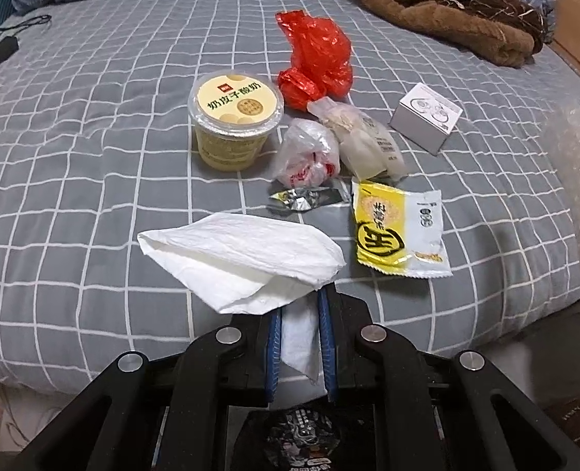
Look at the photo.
distance the soft crinkled white tissue near (240, 259) to point (281, 107):
21.6 centimeters
distance point (410, 344) to point (539, 314):
35.3 centimeters
distance point (537, 11) to point (451, 153):
72.0 centimeters
distance point (286, 347) to point (284, 259):
3.2 centimeters
depth to the soft crinkled white tissue near (240, 259):
9.3 centimeters
point (539, 314) camera depth:
29.1 centimeters
point (410, 344) camera range:
7.5 centimeters
